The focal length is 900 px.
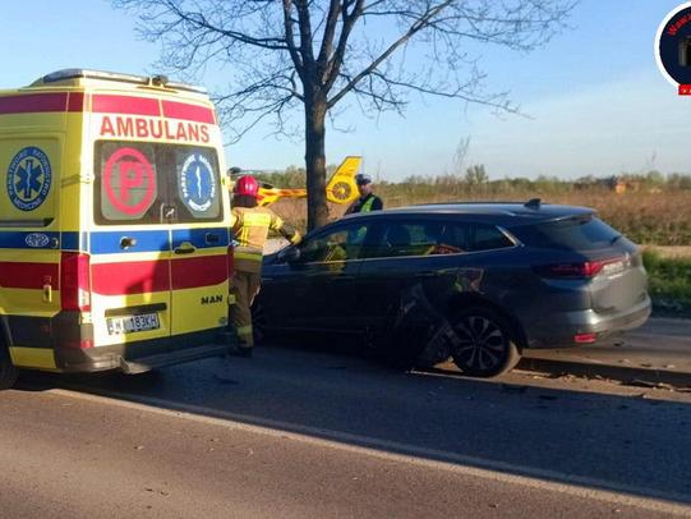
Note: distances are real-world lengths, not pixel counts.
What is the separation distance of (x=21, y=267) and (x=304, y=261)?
328cm

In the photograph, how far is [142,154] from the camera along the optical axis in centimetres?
756

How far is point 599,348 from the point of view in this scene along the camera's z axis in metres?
9.60

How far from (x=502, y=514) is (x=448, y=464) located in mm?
939

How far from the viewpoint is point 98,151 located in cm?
714

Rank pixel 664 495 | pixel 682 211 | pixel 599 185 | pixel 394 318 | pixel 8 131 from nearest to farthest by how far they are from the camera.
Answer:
pixel 664 495, pixel 8 131, pixel 394 318, pixel 682 211, pixel 599 185

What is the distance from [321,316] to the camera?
31.3 ft

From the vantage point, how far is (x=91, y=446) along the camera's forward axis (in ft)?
20.9

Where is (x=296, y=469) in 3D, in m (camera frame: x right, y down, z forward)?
(-0.32, 1.37, 5.82)

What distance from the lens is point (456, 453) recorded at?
616 cm

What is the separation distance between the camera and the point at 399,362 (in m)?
8.98

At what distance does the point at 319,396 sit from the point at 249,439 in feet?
4.51

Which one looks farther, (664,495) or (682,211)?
(682,211)

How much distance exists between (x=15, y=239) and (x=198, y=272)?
1.62 m

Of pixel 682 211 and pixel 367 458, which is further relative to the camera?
pixel 682 211

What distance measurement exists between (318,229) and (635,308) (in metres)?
3.38

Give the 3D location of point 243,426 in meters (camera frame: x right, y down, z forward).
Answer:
(-0.79, 1.29, 6.91)

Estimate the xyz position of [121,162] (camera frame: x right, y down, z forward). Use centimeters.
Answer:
(-185, -80, 737)

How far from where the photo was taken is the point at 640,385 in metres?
8.27

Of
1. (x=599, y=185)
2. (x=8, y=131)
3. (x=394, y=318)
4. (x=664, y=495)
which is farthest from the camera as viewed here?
(x=599, y=185)

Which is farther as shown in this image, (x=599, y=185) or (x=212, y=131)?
(x=599, y=185)

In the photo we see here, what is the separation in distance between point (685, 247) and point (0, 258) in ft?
50.7

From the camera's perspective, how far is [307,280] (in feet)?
31.7
